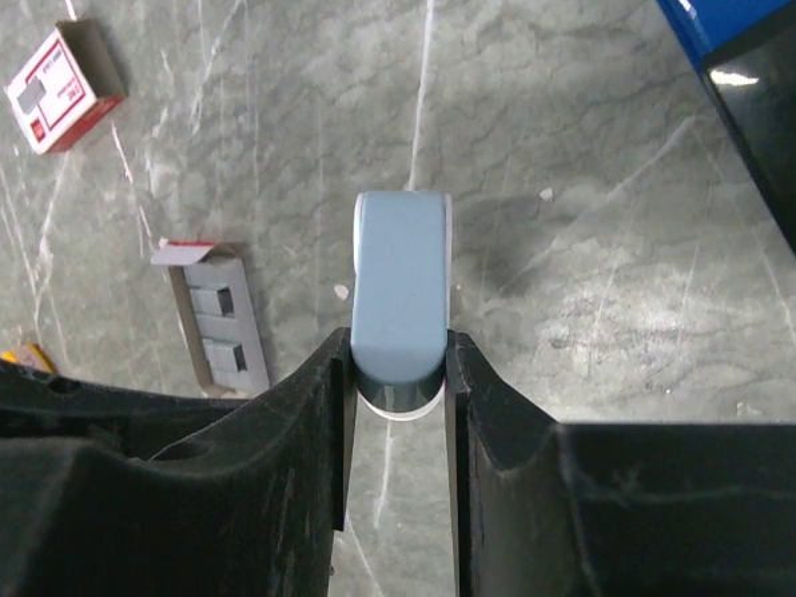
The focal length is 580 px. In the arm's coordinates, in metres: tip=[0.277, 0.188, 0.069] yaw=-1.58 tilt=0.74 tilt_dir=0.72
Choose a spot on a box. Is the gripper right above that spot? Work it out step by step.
Box: at (64, 90)
Going straight down, the gripper lands at: (503, 276)
Gap right in the image ≈ -0.213 m
Gap up in the image ≈ 0.059 m
Image right, in the arm's axes = (cos(yaw), sin(yaw)) = (cos(-1.58), sin(-1.58)) = (-0.009, -1.000)
Image up, in the arm's axes = (-sin(yaw), cos(yaw)) = (1.000, -0.009)
Move = gap right × image right + gap up × image up = -0.213 × (-0.009, -1.000) + 0.059 × (1.000, -0.009) = (0.061, 0.212) m
Goal = tip + move = (0.277, 0.188) + (0.061, 0.212) = (0.338, 0.400) m
Length of the move = √(0.061² + 0.212²) = 0.221 m
Lined up (within 0.02 m)? 0.221 ≥ 0.02, so no
